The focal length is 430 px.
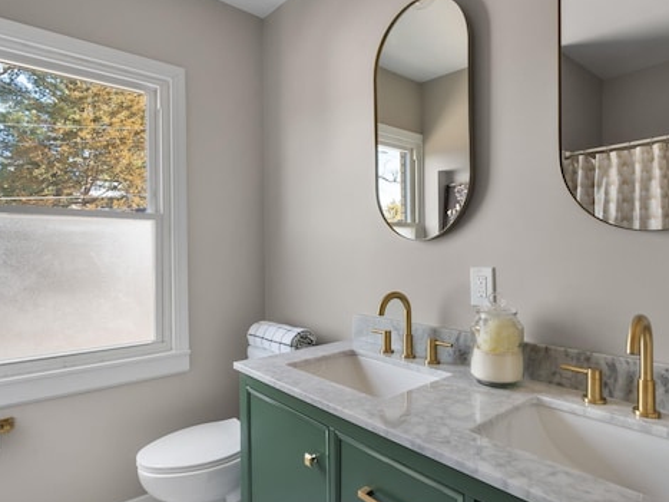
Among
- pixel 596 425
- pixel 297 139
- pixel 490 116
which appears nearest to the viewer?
pixel 596 425

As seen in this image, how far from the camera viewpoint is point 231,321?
2.23 m

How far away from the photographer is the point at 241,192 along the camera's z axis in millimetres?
2263

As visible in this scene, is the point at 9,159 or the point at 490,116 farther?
the point at 9,159

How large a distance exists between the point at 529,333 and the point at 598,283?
238 millimetres

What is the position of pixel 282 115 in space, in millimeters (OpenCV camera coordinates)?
(-263, -696, 2194)

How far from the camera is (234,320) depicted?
88.4 inches

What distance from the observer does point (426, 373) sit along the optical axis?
52.6 inches

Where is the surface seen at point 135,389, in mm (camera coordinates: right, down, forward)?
(-909, 633, 1968)

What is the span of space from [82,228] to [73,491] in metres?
1.11

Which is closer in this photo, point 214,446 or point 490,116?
point 490,116

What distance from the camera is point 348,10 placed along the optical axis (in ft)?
5.93

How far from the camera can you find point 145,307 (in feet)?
6.69

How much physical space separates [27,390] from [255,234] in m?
1.18

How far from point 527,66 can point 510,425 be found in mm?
979

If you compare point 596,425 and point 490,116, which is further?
point 490,116

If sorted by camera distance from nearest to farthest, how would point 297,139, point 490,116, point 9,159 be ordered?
point 490,116
point 9,159
point 297,139

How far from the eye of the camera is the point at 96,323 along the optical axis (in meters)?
1.91

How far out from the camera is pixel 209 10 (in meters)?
2.15

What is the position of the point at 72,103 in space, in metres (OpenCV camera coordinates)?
(-1.13, -0.64, 1.87)

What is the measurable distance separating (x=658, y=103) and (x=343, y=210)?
1.14 m

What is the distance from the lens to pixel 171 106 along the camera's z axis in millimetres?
2026

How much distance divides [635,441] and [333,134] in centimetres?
150
